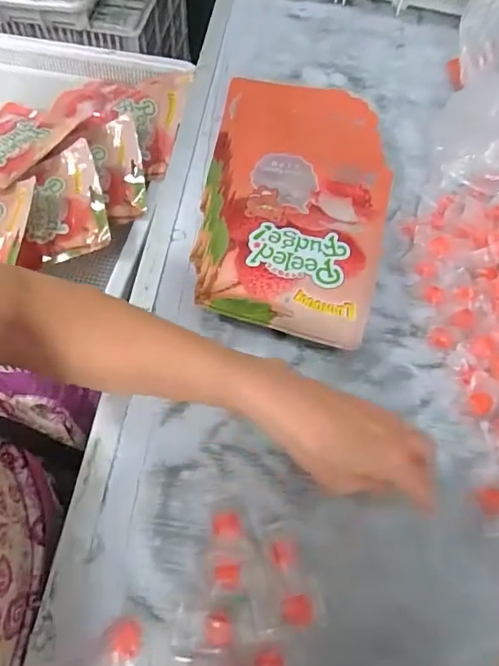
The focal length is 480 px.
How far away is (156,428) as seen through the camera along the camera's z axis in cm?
42.6

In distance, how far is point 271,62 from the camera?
64.7 cm

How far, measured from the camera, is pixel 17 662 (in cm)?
35.1

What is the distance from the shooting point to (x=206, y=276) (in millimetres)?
460

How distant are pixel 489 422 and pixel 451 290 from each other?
134 millimetres

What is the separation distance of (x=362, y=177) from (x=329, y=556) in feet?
1.245

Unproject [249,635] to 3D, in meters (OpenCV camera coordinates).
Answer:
(-0.001, 0.214, 0.357)

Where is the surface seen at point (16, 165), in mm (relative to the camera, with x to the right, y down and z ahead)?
(-307, -221, 607)

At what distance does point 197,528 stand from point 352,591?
0.422ft

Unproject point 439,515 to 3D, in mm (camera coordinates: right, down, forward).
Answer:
(154, 148, 411)

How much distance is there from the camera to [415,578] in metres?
0.395

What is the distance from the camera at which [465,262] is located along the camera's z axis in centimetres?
51.1

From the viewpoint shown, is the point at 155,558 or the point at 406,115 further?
the point at 406,115

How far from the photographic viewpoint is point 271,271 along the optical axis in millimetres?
460

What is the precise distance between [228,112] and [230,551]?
0.500m

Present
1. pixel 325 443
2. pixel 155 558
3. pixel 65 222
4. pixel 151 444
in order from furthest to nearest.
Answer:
pixel 65 222 → pixel 151 444 → pixel 155 558 → pixel 325 443

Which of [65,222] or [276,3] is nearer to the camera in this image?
[65,222]

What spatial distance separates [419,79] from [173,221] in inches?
16.03

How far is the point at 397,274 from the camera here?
51.6 centimetres

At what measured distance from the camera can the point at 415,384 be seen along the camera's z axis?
0.463 meters

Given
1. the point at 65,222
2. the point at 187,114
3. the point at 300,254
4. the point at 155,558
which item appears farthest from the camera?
the point at 187,114

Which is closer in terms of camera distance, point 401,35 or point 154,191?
point 154,191

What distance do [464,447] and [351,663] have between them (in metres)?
0.195
